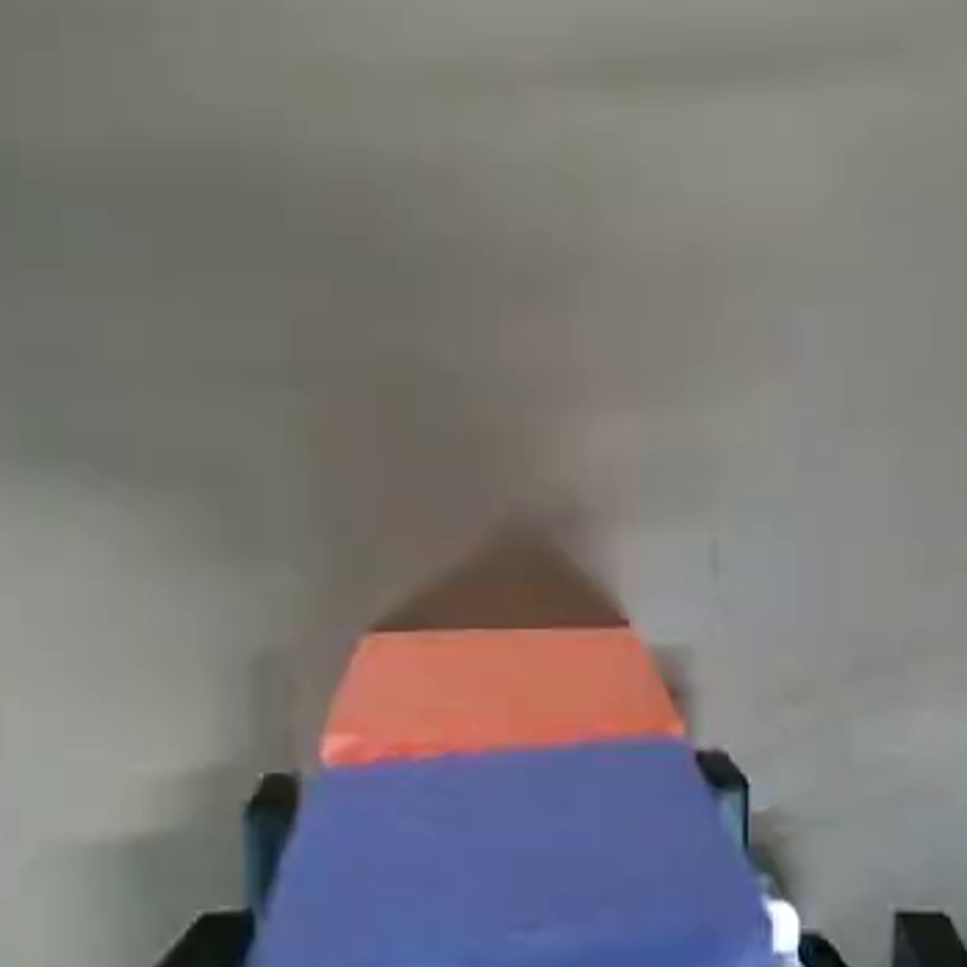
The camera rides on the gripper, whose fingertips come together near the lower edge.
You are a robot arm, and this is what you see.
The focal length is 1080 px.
**Question:** what's the side-to-side gap from the fingers to the orange block at pixel (500, 696)
Tell me briefly.
**Answer:** About 0.6 in left.

**Question:** Tell me the sideways distance I'd have to cover to line up with the purple block at pixel (505, 954). Tell me briefly.
**Answer:** About 0.2 in left.

**Question:** Would the hand remain short of the orange block at pixel (500, 696) following a 2 in forward move along its axis? Answer yes or no.
**Answer:** no

**Question:** Up or down relative to the camera picture to get the arm pointing at the orange block at pixel (500, 696)? Tell me briefly.
**Answer:** Up, in its own frame.

**Question:** What's the depth to the purple block at pixel (505, 954)? Tell me briefly.
**Answer:** Maybe 4.5 in.

